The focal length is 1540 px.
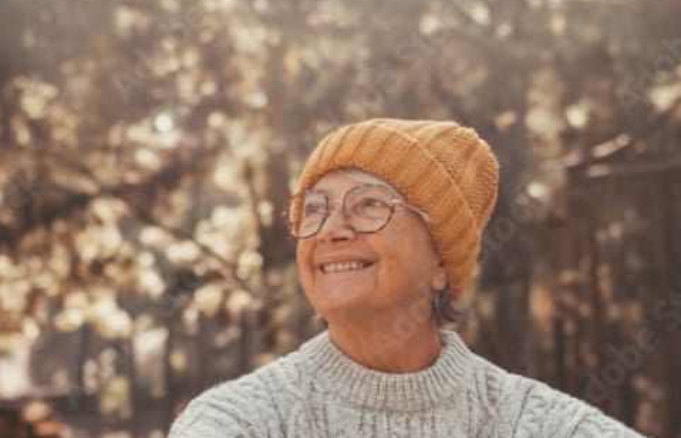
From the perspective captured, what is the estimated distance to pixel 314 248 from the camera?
316 centimetres

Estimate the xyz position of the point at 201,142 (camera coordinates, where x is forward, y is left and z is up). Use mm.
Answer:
(18236, 1646, 896)

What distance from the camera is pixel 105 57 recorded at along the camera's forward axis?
15525 millimetres

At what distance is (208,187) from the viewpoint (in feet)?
63.9

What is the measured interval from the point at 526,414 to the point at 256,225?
1603 cm

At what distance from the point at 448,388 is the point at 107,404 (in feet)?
147

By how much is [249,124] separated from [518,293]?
4859 millimetres

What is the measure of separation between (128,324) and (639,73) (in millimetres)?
8990

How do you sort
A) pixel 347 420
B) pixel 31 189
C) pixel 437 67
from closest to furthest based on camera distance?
1. pixel 347 420
2. pixel 437 67
3. pixel 31 189

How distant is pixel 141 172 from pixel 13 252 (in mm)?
1840

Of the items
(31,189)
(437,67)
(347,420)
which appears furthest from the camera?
(31,189)

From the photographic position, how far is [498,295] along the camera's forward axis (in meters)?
14.0

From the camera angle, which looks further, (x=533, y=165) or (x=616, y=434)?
(x=533, y=165)

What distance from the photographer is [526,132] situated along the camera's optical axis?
14.2 m

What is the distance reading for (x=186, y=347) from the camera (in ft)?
197

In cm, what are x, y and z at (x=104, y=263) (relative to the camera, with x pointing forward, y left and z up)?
(1952, 300, -57)

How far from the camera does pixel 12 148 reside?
16.4m

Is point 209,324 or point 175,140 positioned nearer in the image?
point 175,140

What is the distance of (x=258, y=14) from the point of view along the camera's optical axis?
1567 centimetres

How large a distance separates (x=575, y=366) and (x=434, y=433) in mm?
23687

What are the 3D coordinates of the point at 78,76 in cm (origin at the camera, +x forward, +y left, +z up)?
(1543, 261, 142)

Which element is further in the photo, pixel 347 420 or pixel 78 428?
pixel 78 428

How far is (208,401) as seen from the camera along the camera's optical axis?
296cm
